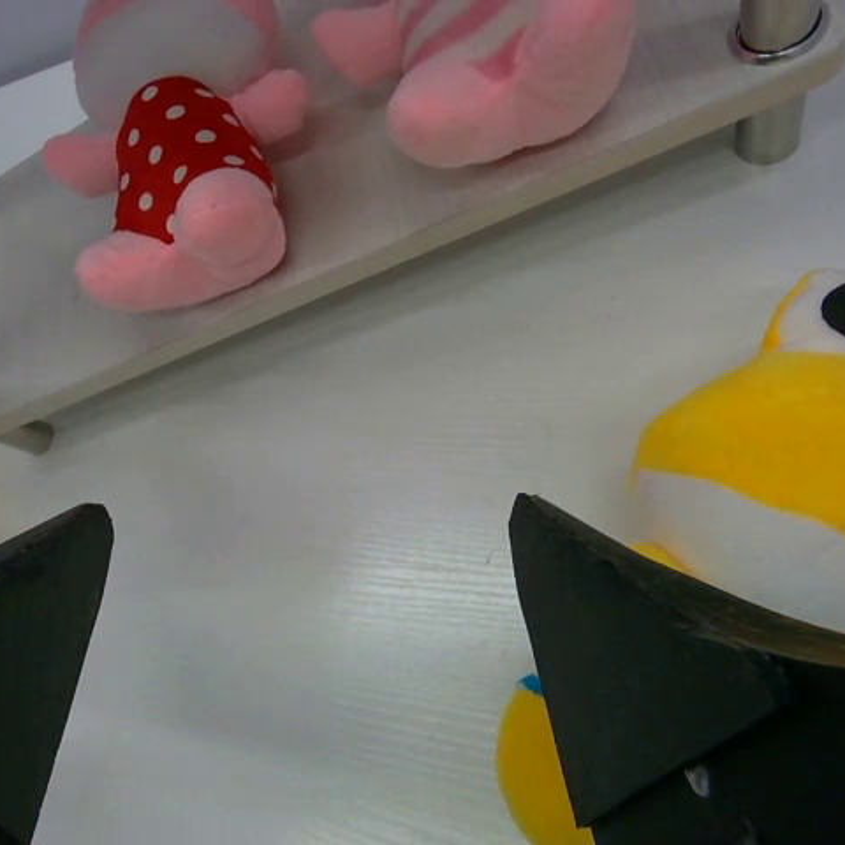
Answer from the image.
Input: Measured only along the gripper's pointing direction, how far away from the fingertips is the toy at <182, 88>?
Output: About 22.9 centimetres, forward only.
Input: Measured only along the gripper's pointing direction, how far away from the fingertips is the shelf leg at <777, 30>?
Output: About 18.8 centimetres, forward only.
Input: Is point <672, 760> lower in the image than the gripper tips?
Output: Yes.
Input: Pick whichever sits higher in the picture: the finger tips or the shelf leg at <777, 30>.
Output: The shelf leg at <777, 30> is higher in the picture.
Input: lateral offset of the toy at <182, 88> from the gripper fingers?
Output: Approximately 6.0 centimetres to the left.
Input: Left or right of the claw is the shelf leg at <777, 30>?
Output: right
